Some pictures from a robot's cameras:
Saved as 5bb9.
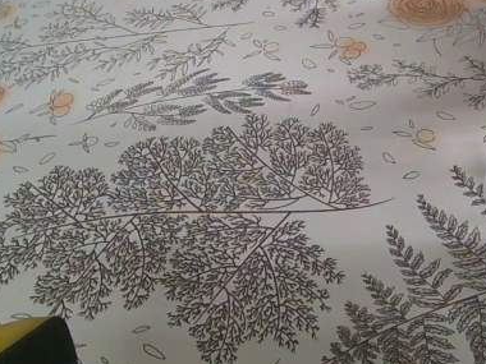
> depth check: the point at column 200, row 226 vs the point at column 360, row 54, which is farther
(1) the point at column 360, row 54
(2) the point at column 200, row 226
1
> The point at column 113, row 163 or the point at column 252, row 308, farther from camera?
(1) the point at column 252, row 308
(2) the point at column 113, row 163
2
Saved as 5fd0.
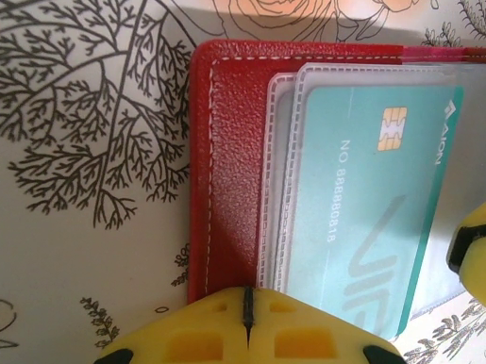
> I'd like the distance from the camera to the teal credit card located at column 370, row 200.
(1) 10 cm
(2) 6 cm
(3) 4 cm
1
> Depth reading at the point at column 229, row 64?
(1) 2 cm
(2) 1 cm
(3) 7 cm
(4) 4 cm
3
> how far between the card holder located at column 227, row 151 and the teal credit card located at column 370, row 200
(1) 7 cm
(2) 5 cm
2
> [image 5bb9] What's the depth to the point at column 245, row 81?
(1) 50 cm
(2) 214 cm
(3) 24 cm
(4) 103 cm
3
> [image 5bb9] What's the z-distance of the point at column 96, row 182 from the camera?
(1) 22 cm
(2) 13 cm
1
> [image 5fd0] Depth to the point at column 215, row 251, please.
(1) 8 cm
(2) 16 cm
1
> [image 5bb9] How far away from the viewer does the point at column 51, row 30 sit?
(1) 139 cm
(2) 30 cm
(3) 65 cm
2
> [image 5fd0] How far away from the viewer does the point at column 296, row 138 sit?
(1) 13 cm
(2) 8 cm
2
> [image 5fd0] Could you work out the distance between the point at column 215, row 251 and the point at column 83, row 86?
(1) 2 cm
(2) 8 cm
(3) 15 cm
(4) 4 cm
4
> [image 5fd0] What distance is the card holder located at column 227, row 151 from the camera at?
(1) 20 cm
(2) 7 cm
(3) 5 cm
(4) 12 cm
2
